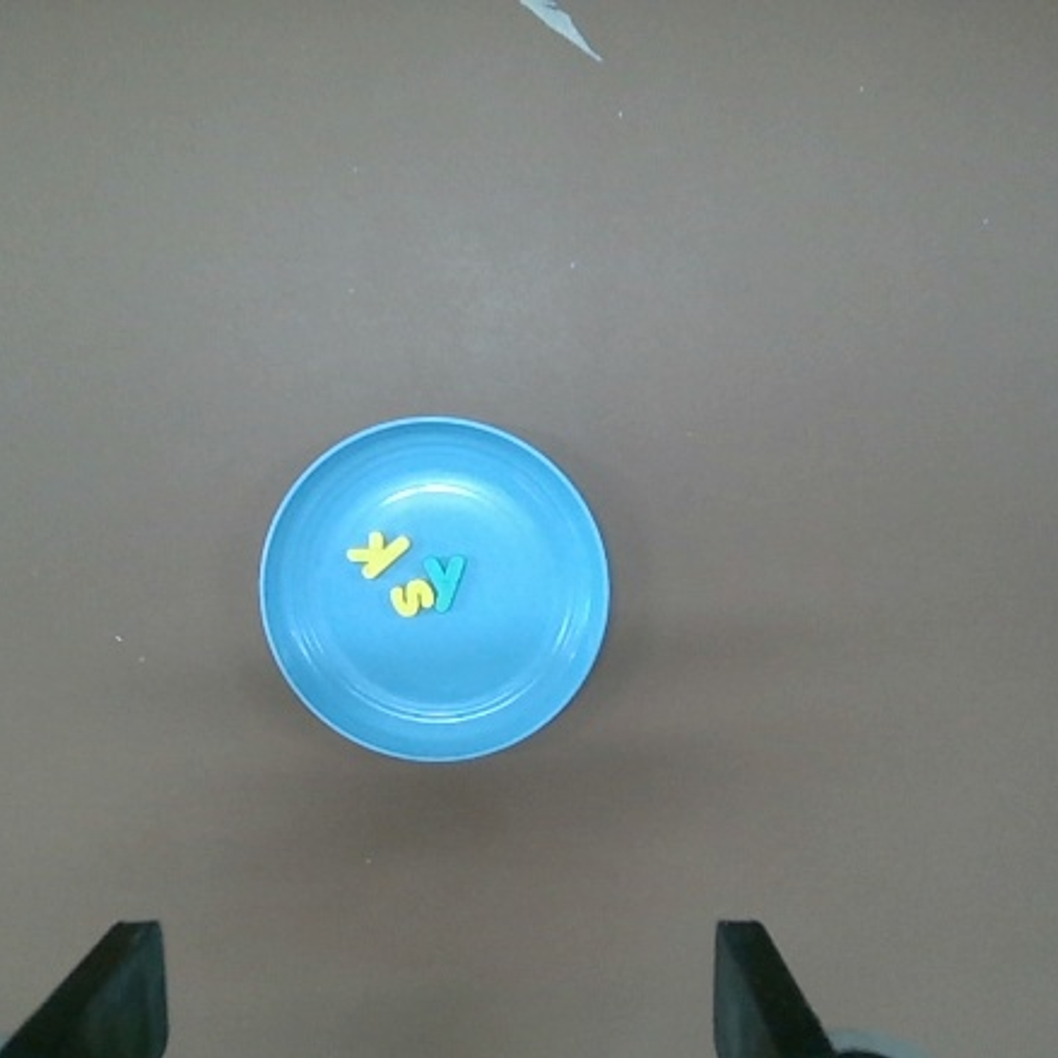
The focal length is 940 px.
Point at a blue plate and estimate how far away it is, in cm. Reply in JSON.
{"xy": [432, 577], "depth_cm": 54.5}
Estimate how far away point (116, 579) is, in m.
0.550
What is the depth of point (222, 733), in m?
0.565
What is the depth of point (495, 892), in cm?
58.2
